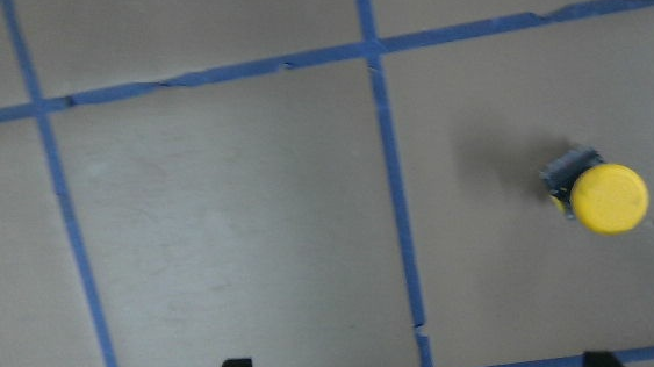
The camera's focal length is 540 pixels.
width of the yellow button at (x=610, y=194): 39 millimeters
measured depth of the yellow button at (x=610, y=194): 288 millimeters
